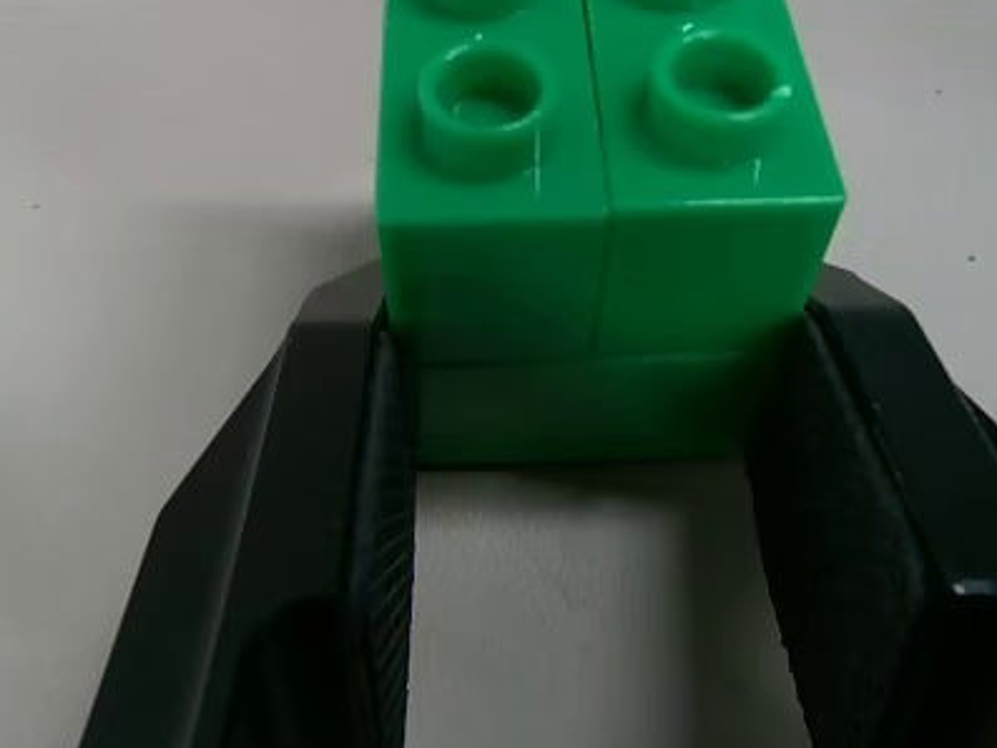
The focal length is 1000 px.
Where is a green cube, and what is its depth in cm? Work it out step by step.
Position in the image: (719, 156)
Edge pixels: (604, 126), (820, 117)
Size in the image = √((820 − 604)² + (126 − 117)²) = 216 px
Physical size ≈ 1.7 cm
Depth = focal length × physical size / size in the image = 1000 × 1.7 / 216 = 7.9 cm
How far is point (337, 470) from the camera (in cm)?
7.0
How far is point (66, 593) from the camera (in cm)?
8.5
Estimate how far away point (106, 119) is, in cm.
11.8
